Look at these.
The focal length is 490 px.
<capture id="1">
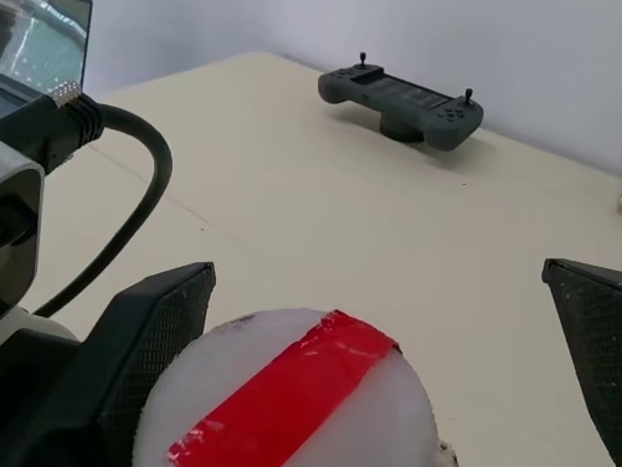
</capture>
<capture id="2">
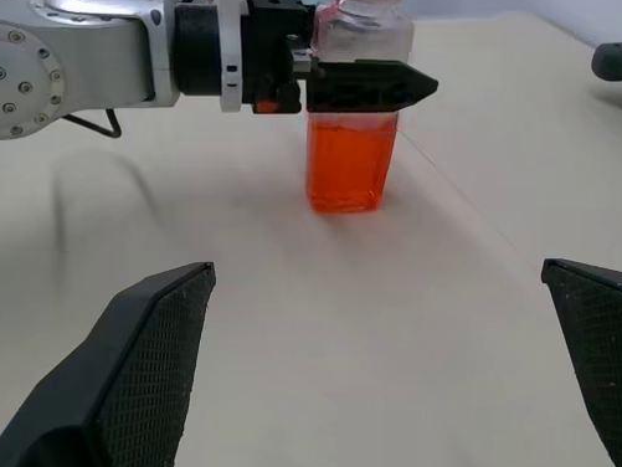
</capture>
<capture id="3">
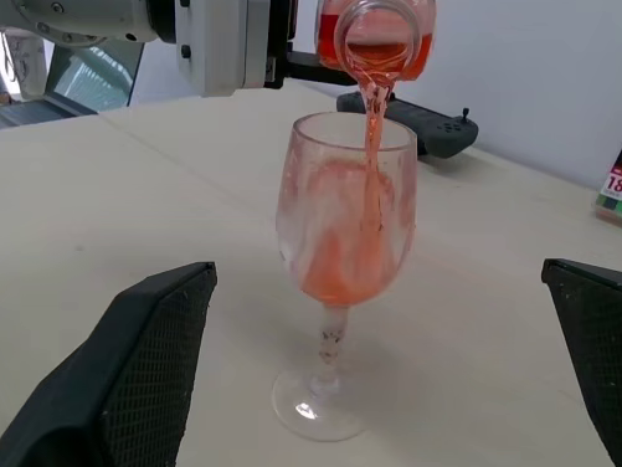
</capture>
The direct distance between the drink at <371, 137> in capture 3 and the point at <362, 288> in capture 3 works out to 71 mm.
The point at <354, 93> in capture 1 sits 590 mm from the camera.
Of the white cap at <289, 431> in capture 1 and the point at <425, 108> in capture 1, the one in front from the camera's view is the white cap at <289, 431> in capture 1.
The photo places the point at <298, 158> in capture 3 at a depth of 217 mm.
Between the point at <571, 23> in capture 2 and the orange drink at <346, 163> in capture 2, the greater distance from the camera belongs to the point at <571, 23> in capture 2.
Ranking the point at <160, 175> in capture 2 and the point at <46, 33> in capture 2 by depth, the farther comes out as the point at <160, 175> in capture 2.
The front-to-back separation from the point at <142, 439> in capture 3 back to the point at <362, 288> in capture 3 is 163 mm.
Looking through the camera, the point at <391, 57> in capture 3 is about 223 mm away.
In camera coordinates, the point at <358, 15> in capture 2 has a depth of 255 mm.
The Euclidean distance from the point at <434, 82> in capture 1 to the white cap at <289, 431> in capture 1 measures 669 mm.
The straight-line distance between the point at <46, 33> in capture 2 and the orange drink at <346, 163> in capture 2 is 176 mm.
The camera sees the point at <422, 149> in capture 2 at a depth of 415 mm.
